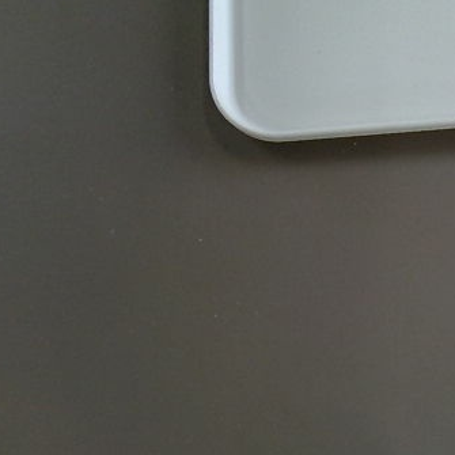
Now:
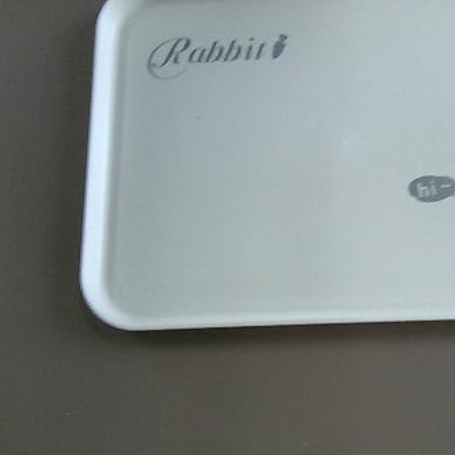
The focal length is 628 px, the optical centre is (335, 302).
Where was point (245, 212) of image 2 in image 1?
[389, 14]
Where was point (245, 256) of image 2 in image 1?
[392, 60]
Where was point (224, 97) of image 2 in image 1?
out of view
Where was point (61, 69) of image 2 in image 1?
out of view
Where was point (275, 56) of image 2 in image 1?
out of view
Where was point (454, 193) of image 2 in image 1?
out of view
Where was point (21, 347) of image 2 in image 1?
[138, 168]
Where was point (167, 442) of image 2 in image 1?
[314, 265]
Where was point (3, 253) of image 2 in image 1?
[113, 69]
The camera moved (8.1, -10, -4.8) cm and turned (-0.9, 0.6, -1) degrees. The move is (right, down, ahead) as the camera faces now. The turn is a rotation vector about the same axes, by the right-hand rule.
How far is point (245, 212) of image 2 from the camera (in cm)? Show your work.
In image 1: (389, 14)
Lens distortion: small
Corrected for the turn = (389, 14) rotated by (0.9, -0.6, 1) degrees = (388, 3)
Parallax in y = 3 - 212 = -209 px
Pixels from centre = 3 - 302 = -299 px
Depth = (focal length · move down - pixels from centre · move ahead) / parallax = (628 · (-10) - (-299) · (-4.8)) / (-209) = (-6280 - 1435.2) / (-209) = -7715.2 / (-209) = 36.9 cm
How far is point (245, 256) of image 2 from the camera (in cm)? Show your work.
In image 1: (392, 60)
Lens distortion: small
Corrected for the turn = (392, 60) rotated by (0.9, -0.6, 1) degrees = (390, 50)
Parallax in y = 50 - 256 = -206 px
Pixels from centre = 50 - 302 = -252 px
Depth = (focal length · move down - pixels from centre · move ahead) / parallax = (628 · (-10) - (-252) · (-4.8)) / (-206) = (-6280 - 1209.6) / (-206) = -7489.6 / (-206) = 36.4 cm
